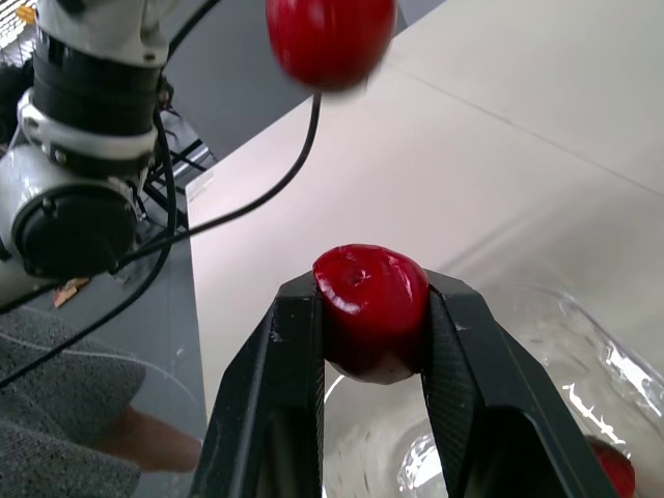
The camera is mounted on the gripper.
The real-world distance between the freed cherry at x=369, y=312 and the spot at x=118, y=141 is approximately 0.195 meters.
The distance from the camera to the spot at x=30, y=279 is 0.232 meters.
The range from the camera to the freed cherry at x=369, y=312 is 0.076 meters.
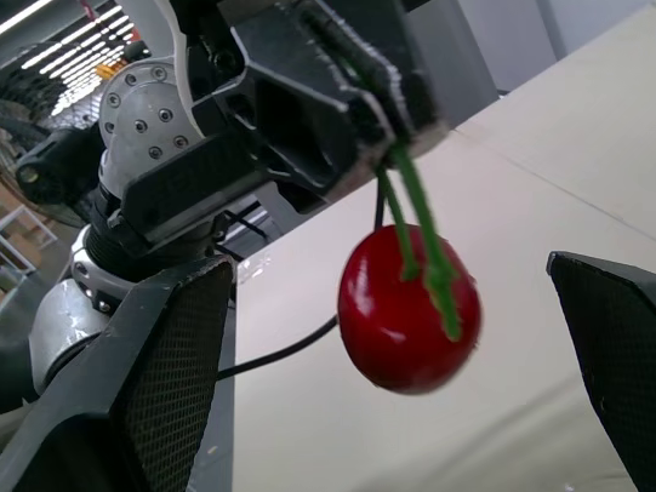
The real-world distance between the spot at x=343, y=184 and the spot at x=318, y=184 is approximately 0.008 meters.
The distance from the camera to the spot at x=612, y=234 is 0.371 meters.
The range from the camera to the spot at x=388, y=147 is 0.067 meters.
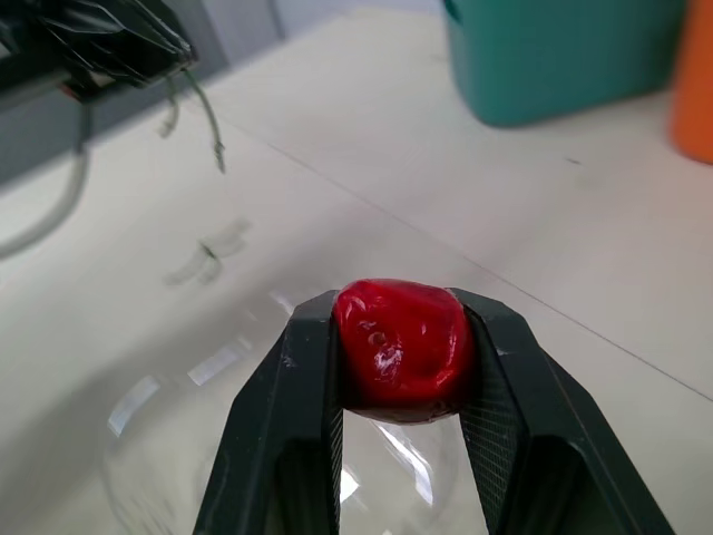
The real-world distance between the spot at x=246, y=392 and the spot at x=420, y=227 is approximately 0.338 meters.
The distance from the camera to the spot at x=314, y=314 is 0.076 meters.
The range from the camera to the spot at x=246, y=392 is 0.064 meters.
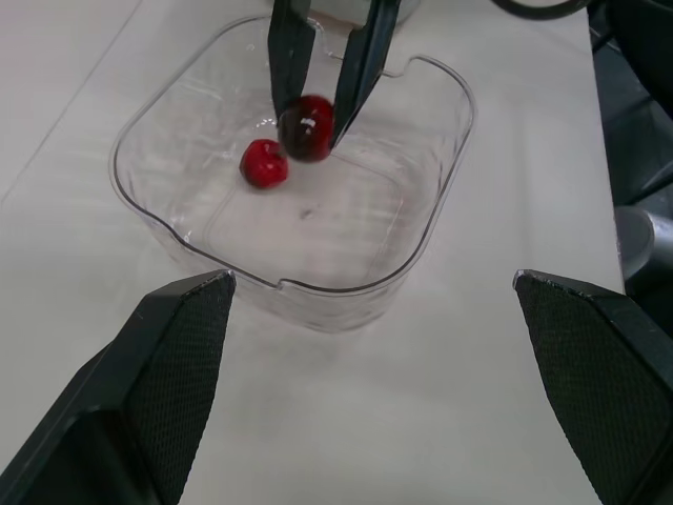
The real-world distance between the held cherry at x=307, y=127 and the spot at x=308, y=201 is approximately 0.086 meters.
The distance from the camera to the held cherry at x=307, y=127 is 0.176 meters.
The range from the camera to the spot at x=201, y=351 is 0.078 meters.
